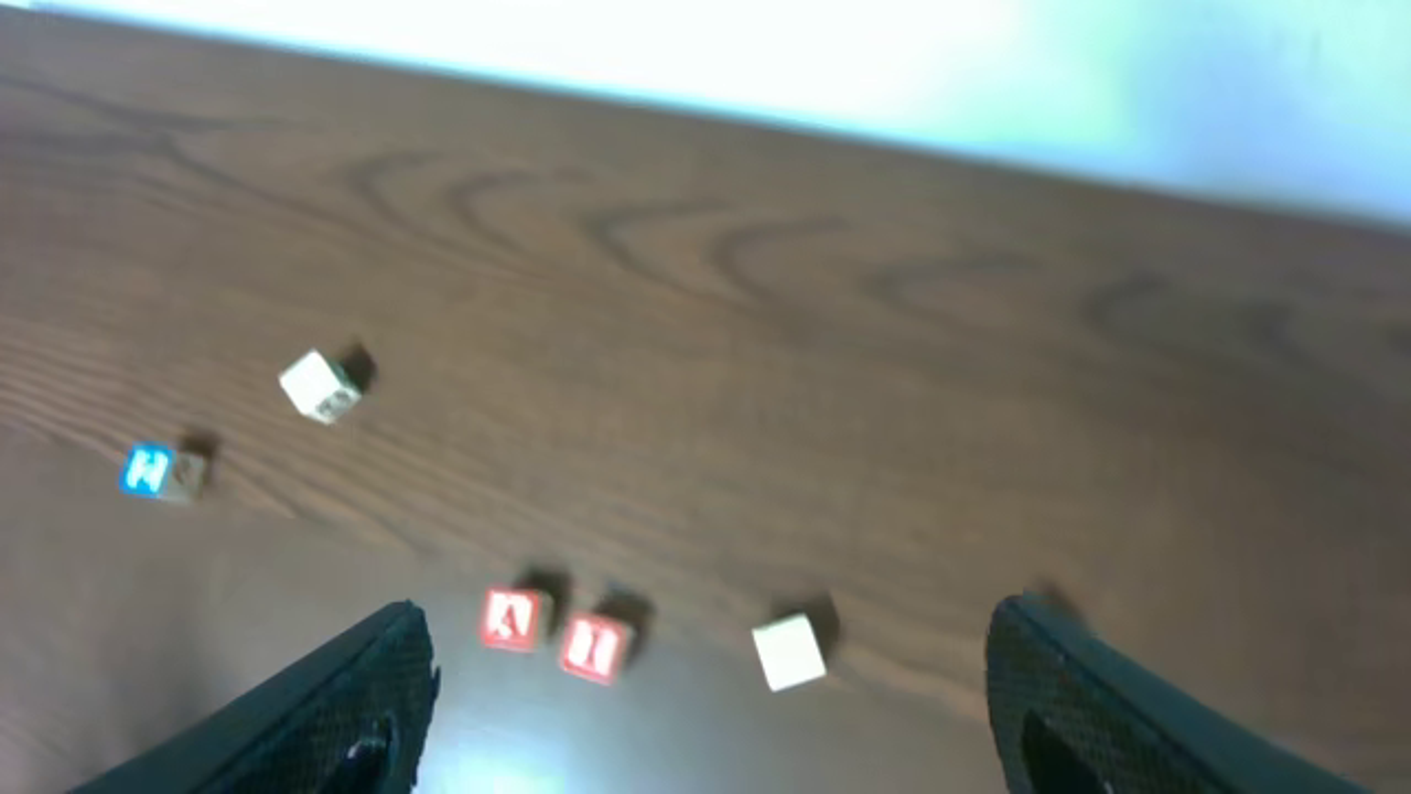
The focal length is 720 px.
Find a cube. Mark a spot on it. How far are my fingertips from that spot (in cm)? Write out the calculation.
Where the fingertips would meet: at (697, 656), depth ≈ 9.5 cm
Cube: at (514, 623), depth ≈ 40.2 cm
Ahead = object depth − fingertip depth = 40.2 − 9.5 = 30.7 cm
Right of the fingertips ≈ -10.3 cm
Down from the fingertips ≈ 9.5 cm
Total distance = √(ahead² + right² + down²) = √(30.7² + (-10.3)² + 9.5²) = 33.7 cm
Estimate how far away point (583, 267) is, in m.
0.496
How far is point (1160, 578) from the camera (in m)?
0.394
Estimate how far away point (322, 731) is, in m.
0.071
